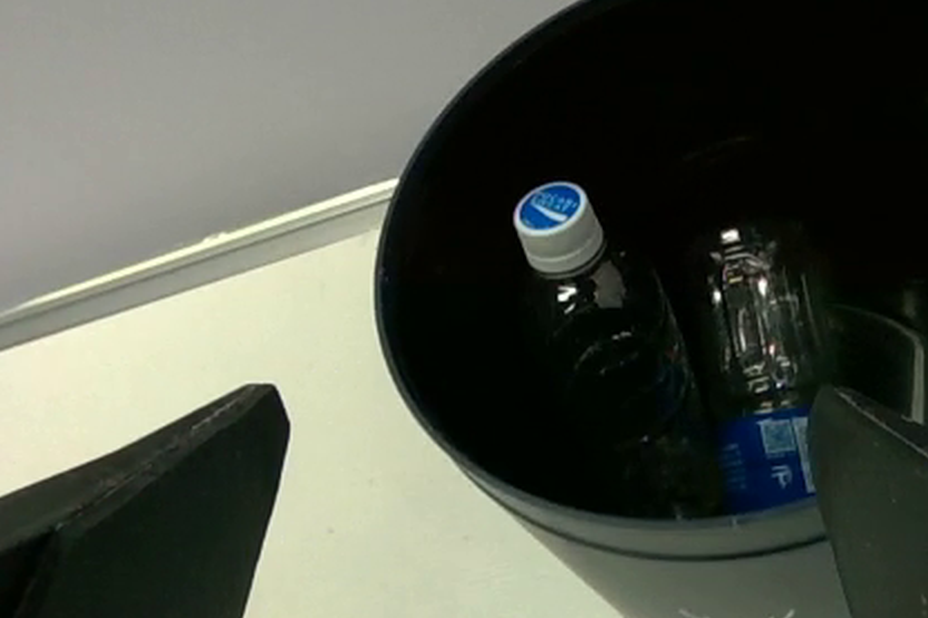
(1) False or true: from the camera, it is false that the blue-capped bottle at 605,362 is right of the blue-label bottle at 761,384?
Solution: true
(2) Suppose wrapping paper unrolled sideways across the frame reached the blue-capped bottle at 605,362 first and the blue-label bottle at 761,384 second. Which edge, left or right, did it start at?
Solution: left
